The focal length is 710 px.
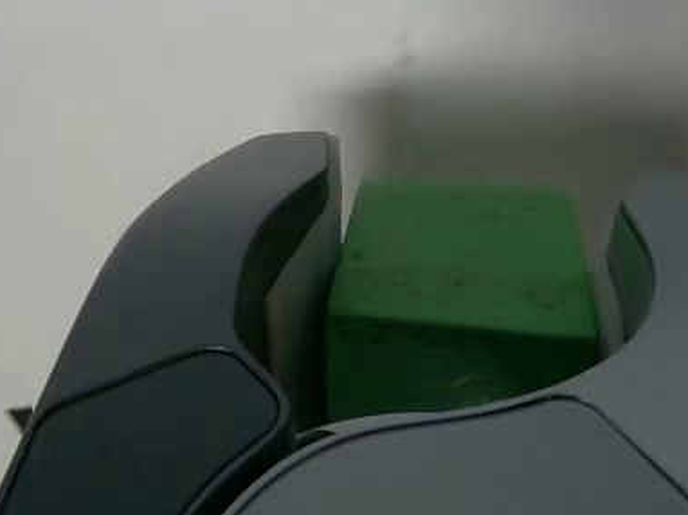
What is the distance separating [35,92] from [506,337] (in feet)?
0.469

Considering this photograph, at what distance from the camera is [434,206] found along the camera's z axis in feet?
0.412

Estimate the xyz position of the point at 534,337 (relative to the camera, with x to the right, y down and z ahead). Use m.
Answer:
(0.027, 0.011, 0.101)

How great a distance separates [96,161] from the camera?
0.191 m

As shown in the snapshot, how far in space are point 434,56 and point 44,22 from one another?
0.097 m

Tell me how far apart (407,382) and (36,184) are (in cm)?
13.9

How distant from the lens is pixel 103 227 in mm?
204

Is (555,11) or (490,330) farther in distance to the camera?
(555,11)

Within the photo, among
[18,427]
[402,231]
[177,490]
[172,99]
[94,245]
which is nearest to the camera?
[177,490]

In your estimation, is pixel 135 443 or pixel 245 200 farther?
pixel 245 200

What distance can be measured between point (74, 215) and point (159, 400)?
5.81 inches

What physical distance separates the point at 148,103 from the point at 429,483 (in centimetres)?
14.4

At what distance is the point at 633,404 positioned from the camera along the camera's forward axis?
0.065 m

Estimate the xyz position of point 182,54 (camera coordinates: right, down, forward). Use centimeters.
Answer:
(-3.9, -5.0, 16.9)

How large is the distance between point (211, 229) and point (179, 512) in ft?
0.130

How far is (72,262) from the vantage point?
0.701 ft

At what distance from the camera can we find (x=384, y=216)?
12.4cm

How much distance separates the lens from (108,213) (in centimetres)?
20.1

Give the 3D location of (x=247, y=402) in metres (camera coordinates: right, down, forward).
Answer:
(-0.010, 0.014, 0.070)

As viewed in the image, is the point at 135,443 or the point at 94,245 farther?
the point at 94,245

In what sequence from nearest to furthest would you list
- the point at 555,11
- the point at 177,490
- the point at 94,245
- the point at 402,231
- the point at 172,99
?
the point at 177,490
the point at 402,231
the point at 555,11
the point at 172,99
the point at 94,245

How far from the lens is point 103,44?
170mm

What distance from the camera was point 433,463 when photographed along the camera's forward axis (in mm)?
62
